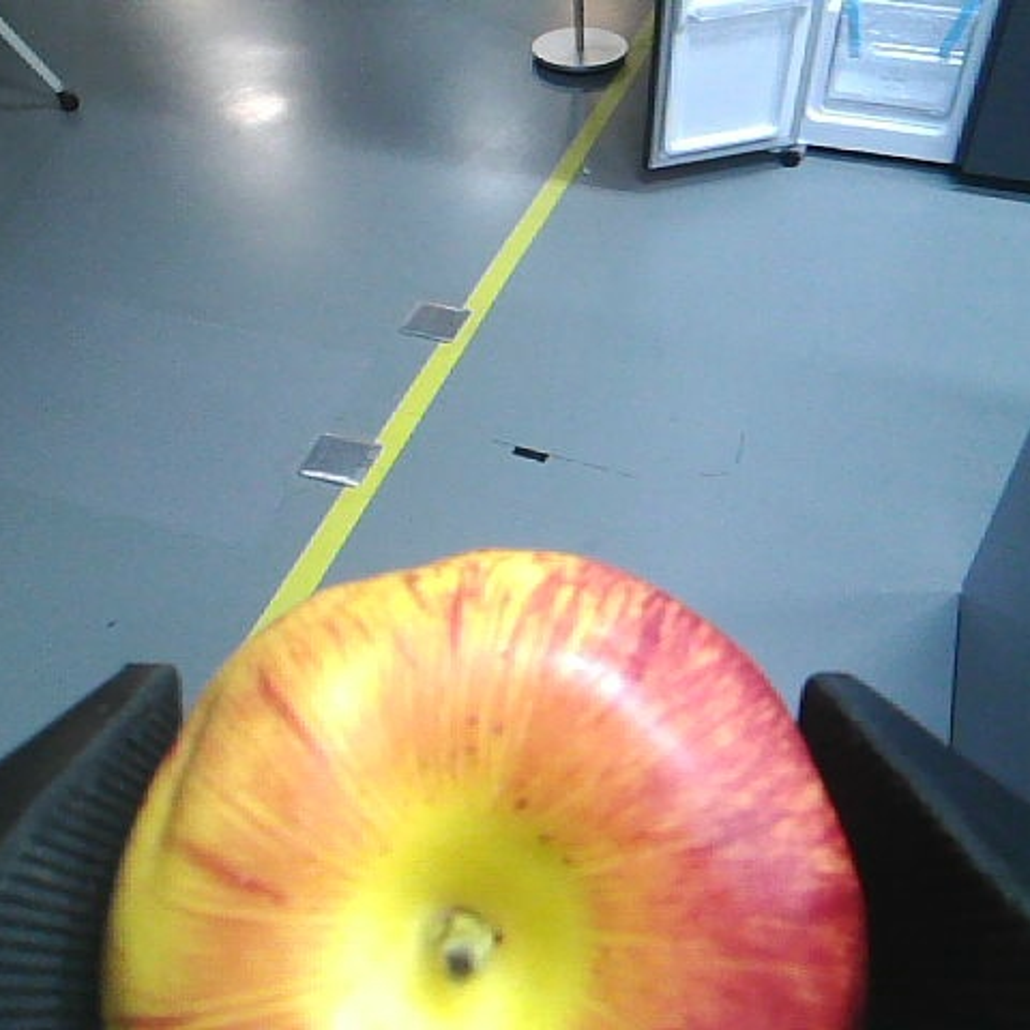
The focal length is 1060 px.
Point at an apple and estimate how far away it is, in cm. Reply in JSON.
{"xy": [490, 792], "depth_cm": 9.1}
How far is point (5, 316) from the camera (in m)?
2.233
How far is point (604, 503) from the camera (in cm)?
177.4
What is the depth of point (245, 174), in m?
2.642
